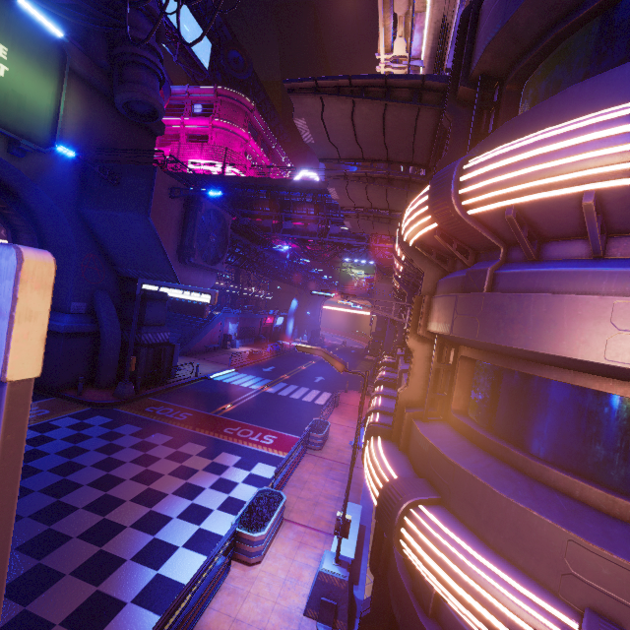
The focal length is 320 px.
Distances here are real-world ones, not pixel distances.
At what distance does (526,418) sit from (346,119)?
346 inches

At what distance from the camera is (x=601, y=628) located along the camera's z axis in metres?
2.72

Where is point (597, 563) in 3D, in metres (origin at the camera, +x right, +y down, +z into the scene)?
(2.61, 2.30, 2.91)

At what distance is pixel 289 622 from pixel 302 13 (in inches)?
3540

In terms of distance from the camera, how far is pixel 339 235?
105 feet

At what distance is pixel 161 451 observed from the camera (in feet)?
45.8

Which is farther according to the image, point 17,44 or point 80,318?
point 80,318

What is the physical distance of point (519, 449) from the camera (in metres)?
4.18

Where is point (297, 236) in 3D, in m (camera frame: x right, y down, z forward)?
(-1.77, -8.04, 32.38)

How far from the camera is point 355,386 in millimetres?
32531

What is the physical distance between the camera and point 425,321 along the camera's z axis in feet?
19.5

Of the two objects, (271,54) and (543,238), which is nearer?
(543,238)

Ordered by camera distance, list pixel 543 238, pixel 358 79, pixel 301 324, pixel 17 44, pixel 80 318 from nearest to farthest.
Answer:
pixel 543 238, pixel 358 79, pixel 17 44, pixel 80 318, pixel 301 324

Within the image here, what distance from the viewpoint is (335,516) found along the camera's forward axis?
438 inches

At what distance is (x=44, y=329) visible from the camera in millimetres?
2527

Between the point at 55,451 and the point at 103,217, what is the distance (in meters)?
12.5

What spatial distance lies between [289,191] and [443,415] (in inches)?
1160

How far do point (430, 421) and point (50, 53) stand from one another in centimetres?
2291

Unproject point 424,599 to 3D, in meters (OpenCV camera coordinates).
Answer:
(1.62, 4.20, 4.64)

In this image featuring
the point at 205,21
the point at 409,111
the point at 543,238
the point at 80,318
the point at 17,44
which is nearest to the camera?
the point at 543,238

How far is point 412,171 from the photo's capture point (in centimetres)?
1997

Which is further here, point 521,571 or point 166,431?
point 166,431

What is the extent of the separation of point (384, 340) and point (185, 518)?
57.3 m
